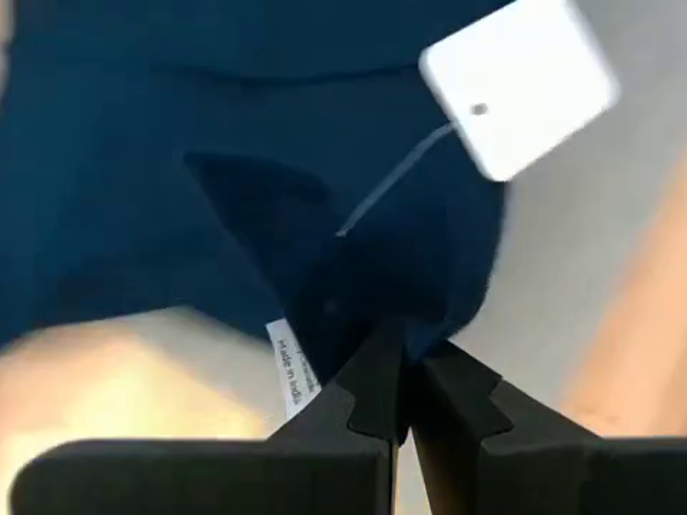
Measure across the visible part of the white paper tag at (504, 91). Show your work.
Actual size ≈ 9.5 cm
Opposite edges: (453, 123), (593, 39)
Size in the image = sqrt((593 - 453)^2 + (123 - 39)^2) = 163 px
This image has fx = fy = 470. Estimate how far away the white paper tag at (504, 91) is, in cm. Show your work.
Distance = focal length * actual size / size in the image = 470 * 9.5 / 163 = 27.4 cm
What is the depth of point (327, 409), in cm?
6.4
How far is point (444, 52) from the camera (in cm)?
27.2
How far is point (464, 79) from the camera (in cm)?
26.9
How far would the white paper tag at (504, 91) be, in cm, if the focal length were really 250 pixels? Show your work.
Distance = focal length * actual size / size in the image = 250 * 9.5 / 163 = 14.6 cm
